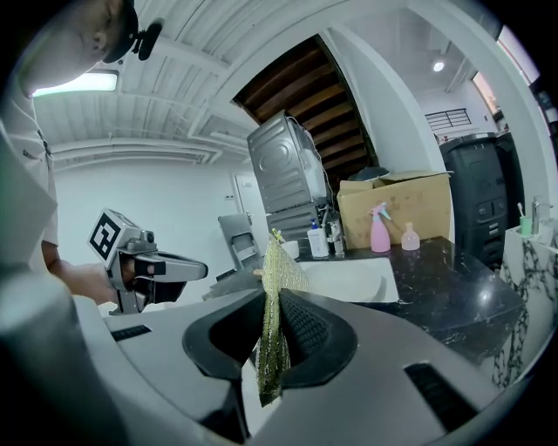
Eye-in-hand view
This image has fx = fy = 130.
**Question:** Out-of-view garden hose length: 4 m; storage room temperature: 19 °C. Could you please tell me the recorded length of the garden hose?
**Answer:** The garden hose's recorded length is 4 m.

**Question:** How far from the camera would you say the surface at <232, 238> is? No need to be exact. Tell me briefly.
**Answer:** Depth: 2.2m.

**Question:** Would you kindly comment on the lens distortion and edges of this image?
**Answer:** The image has strong wide-angle distortion, with dark, rounded corners.

**Question:** Can you tell how much farther the camera is from the surface at <334, 171> than from the surface at <366, 175>? No need to be exact. Answer in a sentence.
**Answer:** The surface at <334, 171> is farther by 1.3m.

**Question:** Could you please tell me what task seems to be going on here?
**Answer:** Cleaning at a sink

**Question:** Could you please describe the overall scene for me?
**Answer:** A wide-angle view from a gripper shows a room with white walls, a white ceiling and a dark, glossy countertop. Bottles, a cardboard box and a white basin are at the counter, and a person on the left is holding a device with a black-and-white square marker. The gripper in the foreground is holding a shiny yellow-green item.

**Question:** Estimate the camera's range to the thin yellow-green scrubber @ <275, 296>. No need to be exact. Answer in a sentence.
**Answer:** It's about 0.1m away.

